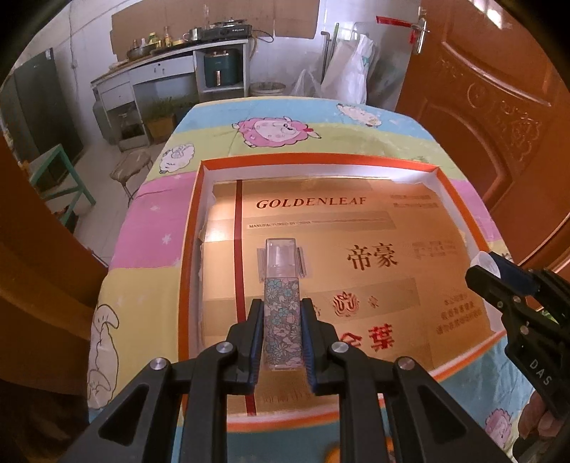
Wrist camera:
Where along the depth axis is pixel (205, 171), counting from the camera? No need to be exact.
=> 21 cm
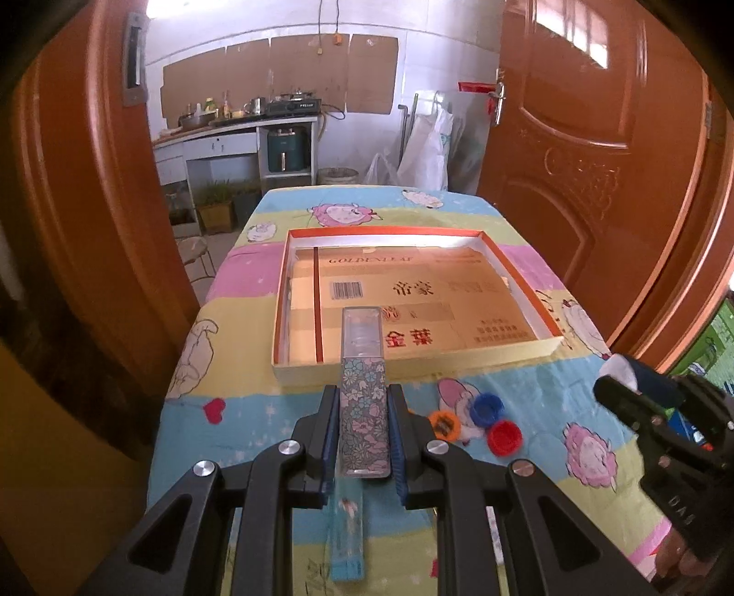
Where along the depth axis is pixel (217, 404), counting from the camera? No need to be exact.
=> 21 cm
